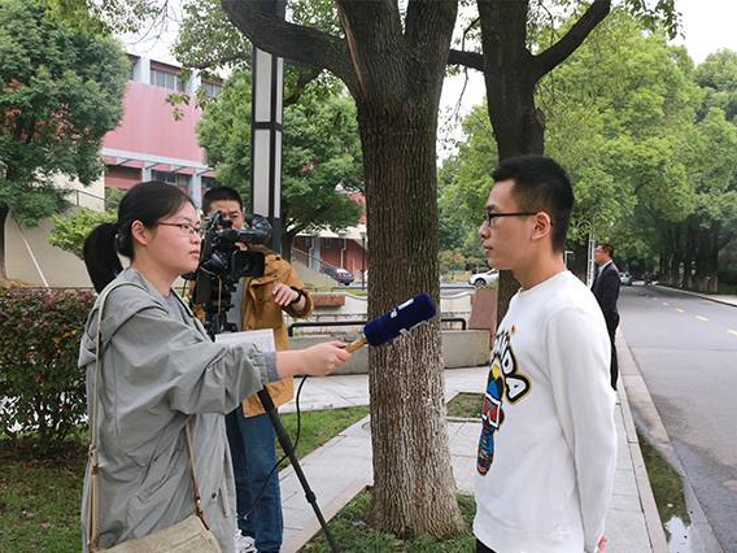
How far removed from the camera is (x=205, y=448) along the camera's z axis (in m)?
1.97

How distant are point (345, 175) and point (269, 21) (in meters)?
26.7

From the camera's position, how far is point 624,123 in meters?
27.2

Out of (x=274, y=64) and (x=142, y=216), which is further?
(x=274, y=64)

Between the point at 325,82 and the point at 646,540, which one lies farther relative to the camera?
the point at 325,82

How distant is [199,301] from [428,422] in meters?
1.61

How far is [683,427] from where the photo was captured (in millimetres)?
7487

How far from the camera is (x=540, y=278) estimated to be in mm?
1984

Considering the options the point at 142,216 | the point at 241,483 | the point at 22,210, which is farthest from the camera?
the point at 22,210

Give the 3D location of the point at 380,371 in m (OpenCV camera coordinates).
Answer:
(0.07, 0.57, 3.67)

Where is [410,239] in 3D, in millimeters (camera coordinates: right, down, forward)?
(248, -217, 3603)

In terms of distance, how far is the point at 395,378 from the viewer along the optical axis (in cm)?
365

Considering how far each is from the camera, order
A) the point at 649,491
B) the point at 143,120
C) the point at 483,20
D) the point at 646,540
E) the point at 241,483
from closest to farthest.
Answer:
1. the point at 241,483
2. the point at 646,540
3. the point at 649,491
4. the point at 483,20
5. the point at 143,120

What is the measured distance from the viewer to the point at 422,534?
144 inches

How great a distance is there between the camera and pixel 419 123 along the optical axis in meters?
3.56

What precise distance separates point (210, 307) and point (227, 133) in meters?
5.26

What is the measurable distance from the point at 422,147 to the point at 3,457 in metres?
4.13

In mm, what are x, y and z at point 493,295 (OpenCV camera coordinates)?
(2484, 374, 12189)

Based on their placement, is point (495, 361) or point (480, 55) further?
point (480, 55)

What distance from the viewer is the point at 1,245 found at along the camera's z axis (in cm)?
2436

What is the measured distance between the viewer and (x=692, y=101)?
101 ft

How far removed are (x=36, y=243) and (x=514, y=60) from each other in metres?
25.6

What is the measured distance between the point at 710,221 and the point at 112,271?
1485 inches
